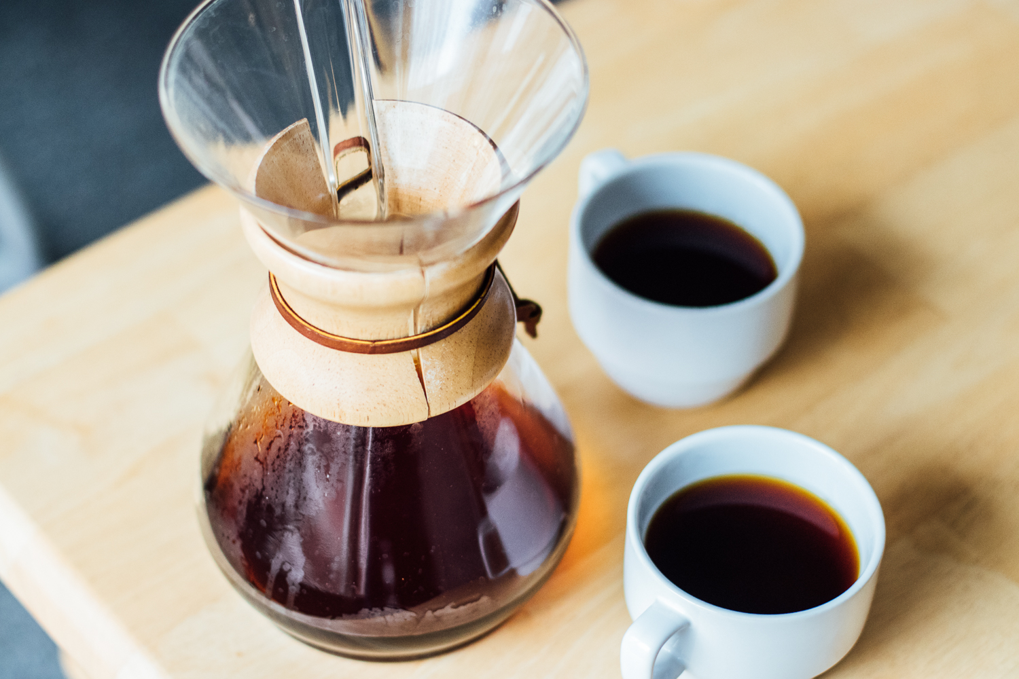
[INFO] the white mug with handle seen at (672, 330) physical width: 87 mm
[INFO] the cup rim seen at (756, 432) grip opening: 84 mm
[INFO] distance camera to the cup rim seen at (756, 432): 527 mm
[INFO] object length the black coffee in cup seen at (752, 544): 71 mm
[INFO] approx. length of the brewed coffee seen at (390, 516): 116 mm
